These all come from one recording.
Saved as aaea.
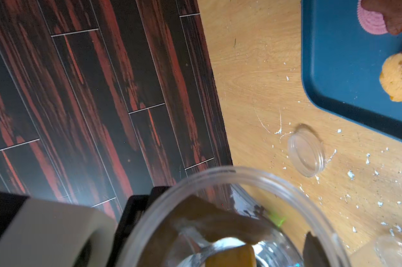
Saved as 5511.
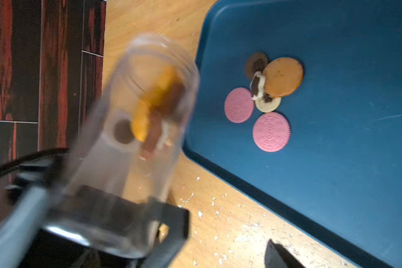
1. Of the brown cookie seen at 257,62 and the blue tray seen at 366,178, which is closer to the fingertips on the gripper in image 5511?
blue tray
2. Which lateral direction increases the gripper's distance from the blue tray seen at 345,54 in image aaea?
left
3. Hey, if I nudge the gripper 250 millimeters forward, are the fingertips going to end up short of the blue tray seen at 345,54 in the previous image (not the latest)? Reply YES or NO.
NO.
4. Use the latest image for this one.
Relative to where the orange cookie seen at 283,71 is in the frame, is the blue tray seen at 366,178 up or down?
down
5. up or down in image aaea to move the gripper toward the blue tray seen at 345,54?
up
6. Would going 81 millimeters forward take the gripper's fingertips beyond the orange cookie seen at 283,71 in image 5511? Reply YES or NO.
NO.
